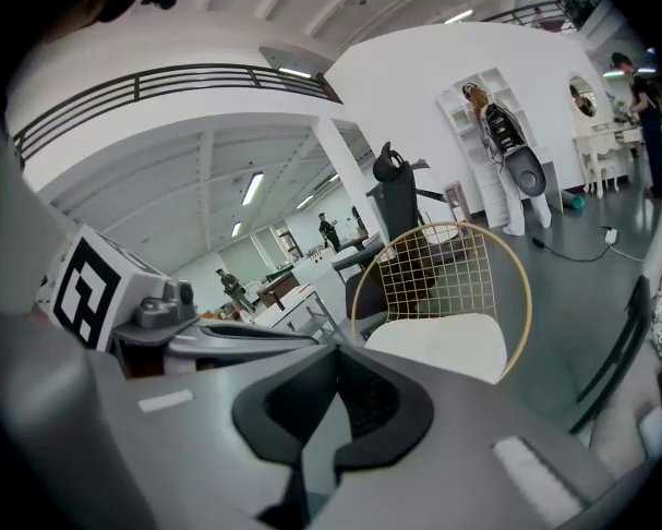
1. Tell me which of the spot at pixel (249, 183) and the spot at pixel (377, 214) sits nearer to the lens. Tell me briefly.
The spot at pixel (377, 214) is closer to the camera.
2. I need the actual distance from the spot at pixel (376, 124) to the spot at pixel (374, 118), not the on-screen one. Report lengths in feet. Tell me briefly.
Looks like 0.4 feet.
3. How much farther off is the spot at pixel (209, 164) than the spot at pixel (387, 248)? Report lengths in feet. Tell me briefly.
3.5 feet more distance.
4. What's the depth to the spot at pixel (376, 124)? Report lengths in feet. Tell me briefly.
Around 7.2 feet.
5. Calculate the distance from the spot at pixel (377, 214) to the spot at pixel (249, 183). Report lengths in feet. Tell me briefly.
Roughly 7.6 feet.
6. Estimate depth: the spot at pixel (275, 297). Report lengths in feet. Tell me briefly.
Around 4.1 feet.
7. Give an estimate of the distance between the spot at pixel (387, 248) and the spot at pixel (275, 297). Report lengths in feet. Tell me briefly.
Straight line: 3.2 feet.
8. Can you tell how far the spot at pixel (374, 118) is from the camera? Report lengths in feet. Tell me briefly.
That's 7.0 feet.
